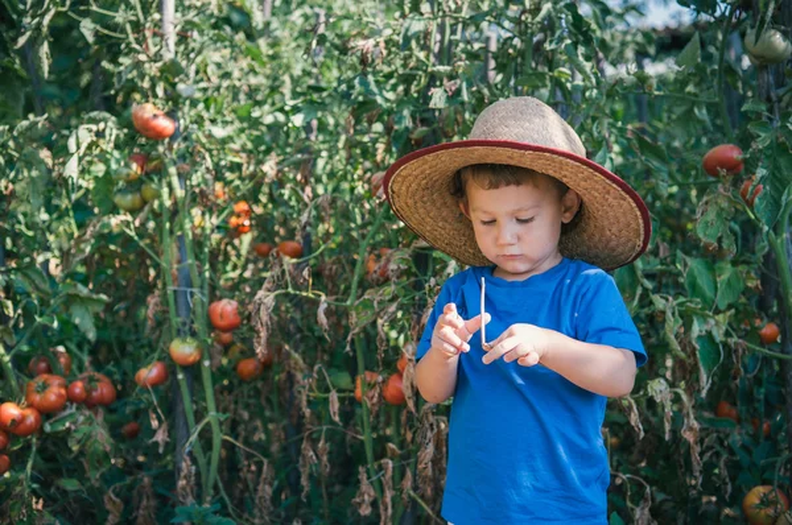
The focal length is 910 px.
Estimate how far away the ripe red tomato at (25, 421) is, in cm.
221.7
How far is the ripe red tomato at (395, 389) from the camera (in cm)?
201.0
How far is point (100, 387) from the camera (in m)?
2.35
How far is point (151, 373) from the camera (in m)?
2.26
